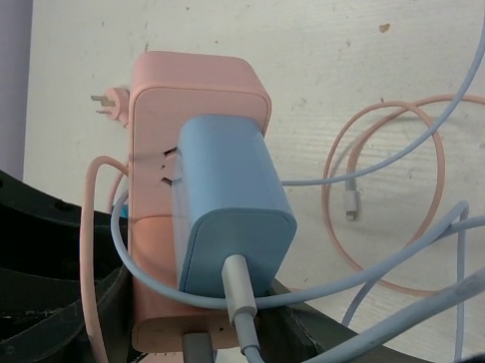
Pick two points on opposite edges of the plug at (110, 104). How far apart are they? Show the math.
Physical size: about 3.4 cm
Edge pixels: (110, 88), (110, 119)
Apparent size = 119 - 88 = 31 px
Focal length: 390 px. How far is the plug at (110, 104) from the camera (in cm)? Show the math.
Depth = focal length * physical size / apparent size = 390 * 3.4 / 31 = 42.8 cm
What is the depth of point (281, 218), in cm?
9.6
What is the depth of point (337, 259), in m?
0.283
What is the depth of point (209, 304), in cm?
11.0
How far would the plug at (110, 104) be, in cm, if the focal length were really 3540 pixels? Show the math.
Depth = focal length * physical size / apparent size = 3540 * 3.4 / 31 = 388.3 cm
